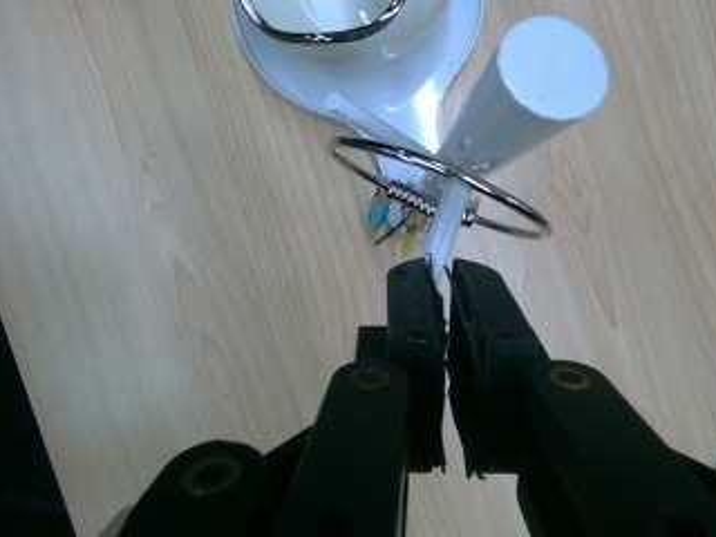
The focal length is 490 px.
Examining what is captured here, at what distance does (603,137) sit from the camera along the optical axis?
327mm

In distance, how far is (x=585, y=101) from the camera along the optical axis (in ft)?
0.257

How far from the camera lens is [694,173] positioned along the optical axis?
0.326 metres

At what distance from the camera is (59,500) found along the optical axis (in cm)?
38.0

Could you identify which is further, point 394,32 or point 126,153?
point 126,153

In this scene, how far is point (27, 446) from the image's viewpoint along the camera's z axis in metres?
0.382

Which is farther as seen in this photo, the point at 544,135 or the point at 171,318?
the point at 171,318

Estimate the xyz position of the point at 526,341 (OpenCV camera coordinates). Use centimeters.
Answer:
(2.6, 1.1, 7.3)

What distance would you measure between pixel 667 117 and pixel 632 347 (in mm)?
166

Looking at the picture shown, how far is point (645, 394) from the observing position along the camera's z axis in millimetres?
335

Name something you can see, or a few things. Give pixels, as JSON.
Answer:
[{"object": "thin crossbar", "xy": [441, 236]}, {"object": "metal ring", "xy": [432, 191]}]

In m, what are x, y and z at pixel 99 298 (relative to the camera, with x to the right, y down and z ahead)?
(-0.176, 0.021, 0.347)

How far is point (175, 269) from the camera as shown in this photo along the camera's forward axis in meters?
0.344

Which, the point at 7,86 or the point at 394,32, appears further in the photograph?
the point at 7,86

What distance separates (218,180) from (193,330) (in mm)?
104

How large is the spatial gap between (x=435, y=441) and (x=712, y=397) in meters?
0.360

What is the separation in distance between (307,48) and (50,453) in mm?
322

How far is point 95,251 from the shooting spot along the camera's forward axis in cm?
34.6
